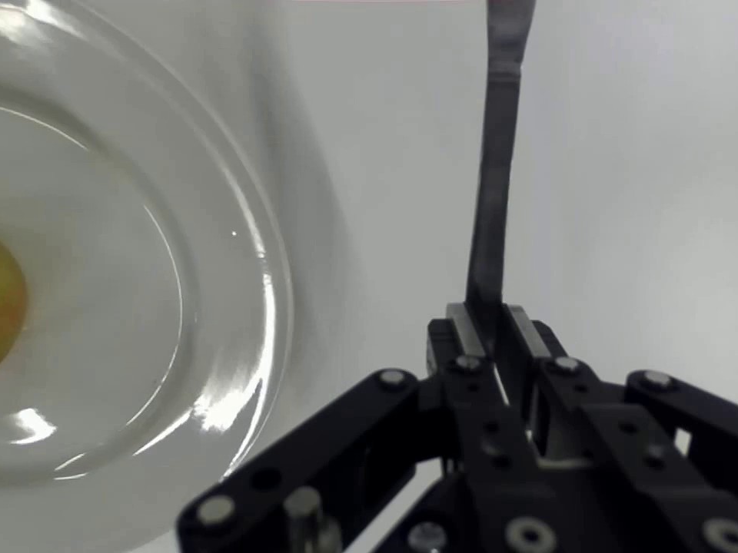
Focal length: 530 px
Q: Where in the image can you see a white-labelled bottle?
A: not in the image
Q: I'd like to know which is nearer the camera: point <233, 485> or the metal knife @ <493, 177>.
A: point <233, 485>
